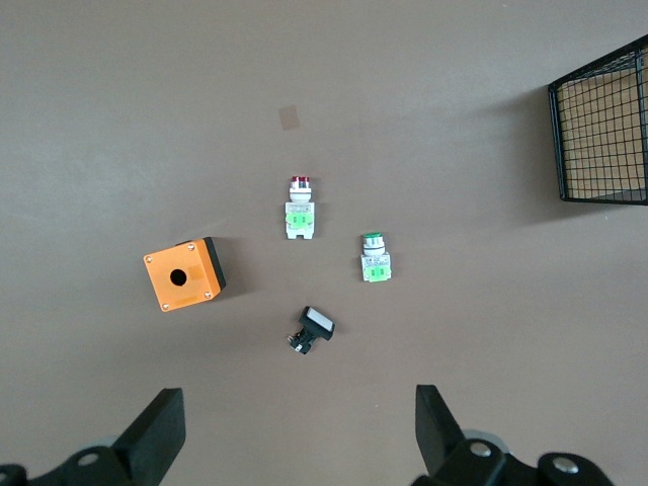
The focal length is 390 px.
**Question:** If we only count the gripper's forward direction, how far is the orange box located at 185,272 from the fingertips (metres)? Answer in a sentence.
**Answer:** To be level with the orange box located at 185,272, the gripper must still advance 0.329 m.

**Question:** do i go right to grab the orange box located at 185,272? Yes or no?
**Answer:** no

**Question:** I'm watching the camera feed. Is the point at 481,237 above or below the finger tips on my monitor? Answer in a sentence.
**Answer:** In the image, the point at 481,237 is above the finger tips.

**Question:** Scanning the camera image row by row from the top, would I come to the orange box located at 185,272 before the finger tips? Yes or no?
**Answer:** Yes.

